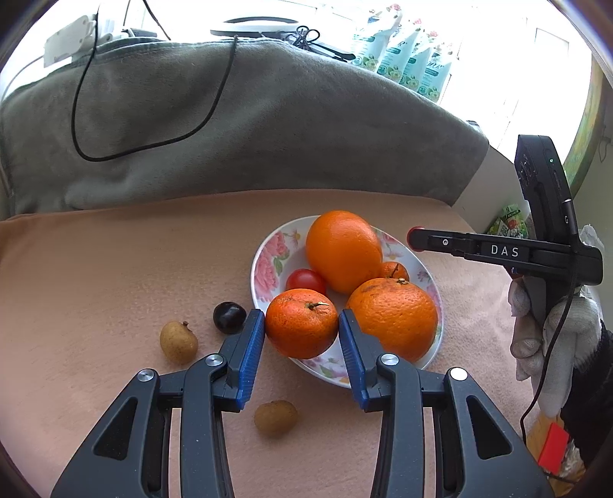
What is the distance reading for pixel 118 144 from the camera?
0.168m

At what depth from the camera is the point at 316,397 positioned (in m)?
0.146

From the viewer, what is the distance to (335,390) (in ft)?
0.500

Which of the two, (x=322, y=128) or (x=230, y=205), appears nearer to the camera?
(x=322, y=128)

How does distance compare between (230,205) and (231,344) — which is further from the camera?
(230,205)

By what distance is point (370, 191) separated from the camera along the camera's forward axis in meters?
0.356

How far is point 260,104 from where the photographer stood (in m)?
0.196

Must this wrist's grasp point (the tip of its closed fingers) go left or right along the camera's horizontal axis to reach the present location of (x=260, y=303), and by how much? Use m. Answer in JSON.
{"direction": "left", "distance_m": 0.029}

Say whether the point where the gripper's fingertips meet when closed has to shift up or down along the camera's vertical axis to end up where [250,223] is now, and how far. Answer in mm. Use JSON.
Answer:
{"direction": "up", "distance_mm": 68}

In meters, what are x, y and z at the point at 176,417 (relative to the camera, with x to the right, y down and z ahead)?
(-0.084, 0.109, 0.112)

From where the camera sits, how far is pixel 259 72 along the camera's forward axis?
17.9 cm

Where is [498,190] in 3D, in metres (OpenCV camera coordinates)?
(0.580, -0.186, 0.494)

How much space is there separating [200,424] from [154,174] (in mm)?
240

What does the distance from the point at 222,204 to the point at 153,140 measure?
0.112 metres

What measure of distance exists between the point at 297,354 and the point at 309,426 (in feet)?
0.228

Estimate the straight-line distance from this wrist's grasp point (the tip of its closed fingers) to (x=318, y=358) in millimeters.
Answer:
41

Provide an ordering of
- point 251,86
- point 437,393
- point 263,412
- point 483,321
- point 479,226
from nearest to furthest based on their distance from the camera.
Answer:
1. point 437,393
2. point 263,412
3. point 251,86
4. point 483,321
5. point 479,226

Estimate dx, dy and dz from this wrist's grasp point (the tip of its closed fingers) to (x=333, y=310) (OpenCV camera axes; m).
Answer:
(0.017, -0.005, -0.009)

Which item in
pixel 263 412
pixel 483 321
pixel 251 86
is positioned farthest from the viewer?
pixel 483 321

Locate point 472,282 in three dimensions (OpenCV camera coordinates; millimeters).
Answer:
(250, 42, 277)

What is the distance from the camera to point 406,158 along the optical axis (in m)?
0.319

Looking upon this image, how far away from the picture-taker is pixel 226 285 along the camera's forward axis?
0.198 m

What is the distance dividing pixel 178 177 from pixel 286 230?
0.426 ft

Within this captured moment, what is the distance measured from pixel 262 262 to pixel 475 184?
560 mm

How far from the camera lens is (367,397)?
0.066m

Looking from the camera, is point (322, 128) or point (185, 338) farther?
point (322, 128)

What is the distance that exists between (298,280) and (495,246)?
0.148 m
